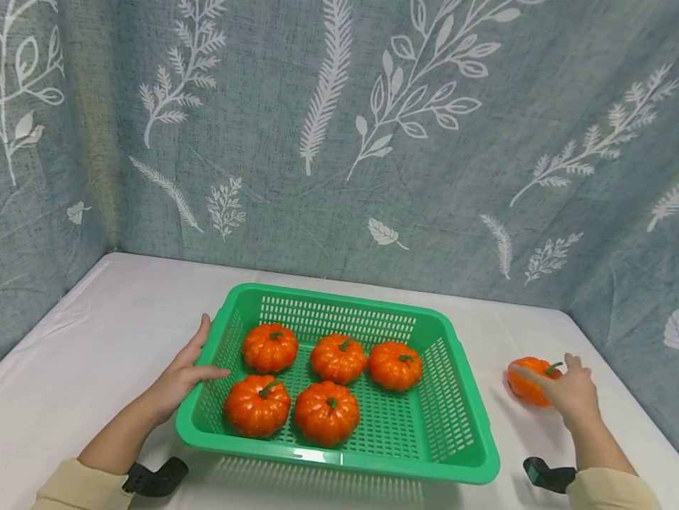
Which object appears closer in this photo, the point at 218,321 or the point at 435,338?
the point at 218,321

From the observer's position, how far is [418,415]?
1.704ft

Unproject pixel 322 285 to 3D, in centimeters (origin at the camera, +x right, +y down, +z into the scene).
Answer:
(-3.6, 6.9, 72.3)

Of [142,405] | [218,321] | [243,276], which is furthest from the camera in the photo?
[243,276]

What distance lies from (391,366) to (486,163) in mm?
394

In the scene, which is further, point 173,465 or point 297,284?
point 297,284

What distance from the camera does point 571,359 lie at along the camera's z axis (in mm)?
554

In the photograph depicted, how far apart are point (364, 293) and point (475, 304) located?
262mm

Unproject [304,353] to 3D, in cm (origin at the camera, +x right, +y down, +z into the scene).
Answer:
(-5.7, 17.7, 56.6)

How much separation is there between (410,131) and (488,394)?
0.487m

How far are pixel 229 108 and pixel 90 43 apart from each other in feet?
0.674

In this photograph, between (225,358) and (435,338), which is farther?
(435,338)

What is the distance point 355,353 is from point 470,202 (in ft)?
1.173

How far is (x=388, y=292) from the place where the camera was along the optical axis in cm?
74.9

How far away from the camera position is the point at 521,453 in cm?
51.2

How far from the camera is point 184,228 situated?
650 millimetres

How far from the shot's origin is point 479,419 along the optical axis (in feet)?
1.394

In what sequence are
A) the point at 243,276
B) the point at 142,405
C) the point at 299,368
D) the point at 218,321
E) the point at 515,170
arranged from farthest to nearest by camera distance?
the point at 243,276, the point at 515,170, the point at 299,368, the point at 218,321, the point at 142,405

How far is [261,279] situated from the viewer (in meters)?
0.706

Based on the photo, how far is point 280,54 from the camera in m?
0.468

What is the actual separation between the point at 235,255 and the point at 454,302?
48.8cm

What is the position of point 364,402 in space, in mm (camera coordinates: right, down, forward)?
(35, 241, 520)

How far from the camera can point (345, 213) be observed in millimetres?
645
